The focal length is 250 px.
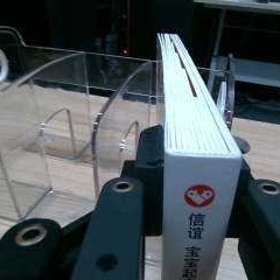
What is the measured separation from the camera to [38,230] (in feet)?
0.205

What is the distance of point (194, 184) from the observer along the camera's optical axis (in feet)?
0.228

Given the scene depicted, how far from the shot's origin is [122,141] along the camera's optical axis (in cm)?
22.5

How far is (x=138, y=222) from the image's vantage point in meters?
0.061

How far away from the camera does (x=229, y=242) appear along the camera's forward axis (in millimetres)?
226

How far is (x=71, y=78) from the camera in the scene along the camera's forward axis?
0.910 feet

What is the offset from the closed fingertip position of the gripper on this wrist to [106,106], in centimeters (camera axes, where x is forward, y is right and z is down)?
(6.2, -4.0, -3.1)

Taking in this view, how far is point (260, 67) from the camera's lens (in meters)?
1.577

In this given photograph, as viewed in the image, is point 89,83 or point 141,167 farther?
point 89,83

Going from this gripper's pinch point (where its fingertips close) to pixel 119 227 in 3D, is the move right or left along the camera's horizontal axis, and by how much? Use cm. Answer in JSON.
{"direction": "left", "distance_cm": 2.3}

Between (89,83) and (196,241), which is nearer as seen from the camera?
(196,241)

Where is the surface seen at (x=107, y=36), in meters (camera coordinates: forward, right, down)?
(1.699, -0.209, -0.685)

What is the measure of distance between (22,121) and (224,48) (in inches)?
64.83

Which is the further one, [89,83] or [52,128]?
[52,128]

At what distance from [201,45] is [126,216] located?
69.78 inches

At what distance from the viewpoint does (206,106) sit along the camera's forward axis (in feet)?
0.298

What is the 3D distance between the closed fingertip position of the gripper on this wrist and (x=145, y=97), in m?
0.170

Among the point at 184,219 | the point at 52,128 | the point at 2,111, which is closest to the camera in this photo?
the point at 184,219

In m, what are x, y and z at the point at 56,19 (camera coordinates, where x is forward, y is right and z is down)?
(1.293, -0.412, -0.602)

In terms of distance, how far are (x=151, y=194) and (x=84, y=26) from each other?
149.8cm

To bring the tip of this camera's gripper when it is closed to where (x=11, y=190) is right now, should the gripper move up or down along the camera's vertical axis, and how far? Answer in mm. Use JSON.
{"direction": "down", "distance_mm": 34}

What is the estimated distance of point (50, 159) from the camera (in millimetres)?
327

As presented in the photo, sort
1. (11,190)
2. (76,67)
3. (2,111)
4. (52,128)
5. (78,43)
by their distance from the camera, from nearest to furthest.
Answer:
1. (2,111)
2. (11,190)
3. (76,67)
4. (52,128)
5. (78,43)

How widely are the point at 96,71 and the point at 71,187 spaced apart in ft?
0.434

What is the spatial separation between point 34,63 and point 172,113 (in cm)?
26.9

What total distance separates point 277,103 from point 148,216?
2.109 metres

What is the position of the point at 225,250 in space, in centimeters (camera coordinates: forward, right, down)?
(22.0, 7.7, 9.9)
